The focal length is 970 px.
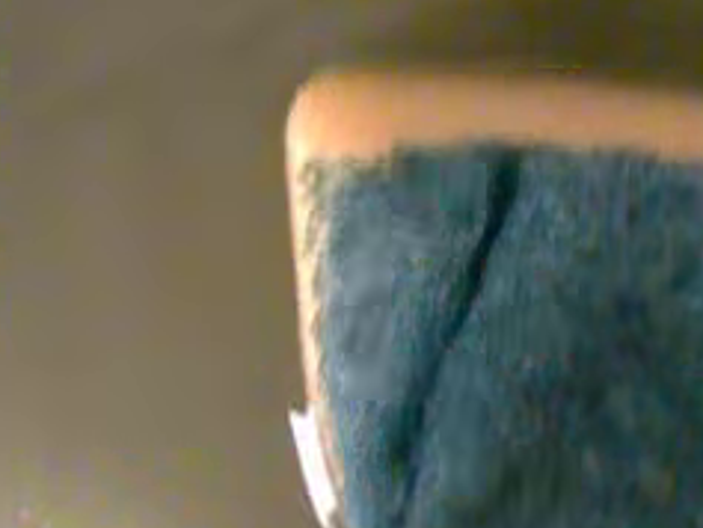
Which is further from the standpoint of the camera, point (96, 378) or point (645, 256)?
point (96, 378)

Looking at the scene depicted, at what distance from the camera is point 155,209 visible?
0.343 feet

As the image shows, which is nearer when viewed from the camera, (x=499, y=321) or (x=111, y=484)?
(x=499, y=321)

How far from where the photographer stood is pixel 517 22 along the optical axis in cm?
9.1

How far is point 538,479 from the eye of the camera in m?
0.074

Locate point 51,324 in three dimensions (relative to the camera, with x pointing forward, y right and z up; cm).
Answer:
(11.1, -3.0, -0.7)

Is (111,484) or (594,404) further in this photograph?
(111,484)

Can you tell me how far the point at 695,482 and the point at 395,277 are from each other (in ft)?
0.096

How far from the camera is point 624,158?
73 mm

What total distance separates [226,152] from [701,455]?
5.5 centimetres

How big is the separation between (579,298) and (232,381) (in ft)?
0.150

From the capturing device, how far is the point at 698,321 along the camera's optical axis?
73 mm

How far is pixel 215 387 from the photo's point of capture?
0.354 feet

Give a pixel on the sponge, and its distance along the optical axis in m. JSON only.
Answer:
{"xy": [627, 381], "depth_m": 0.074}

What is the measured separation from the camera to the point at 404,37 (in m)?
0.094

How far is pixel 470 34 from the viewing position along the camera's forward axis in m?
0.092

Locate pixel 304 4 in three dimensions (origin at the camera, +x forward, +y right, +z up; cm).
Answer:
(9.6, -0.4, 2.4)
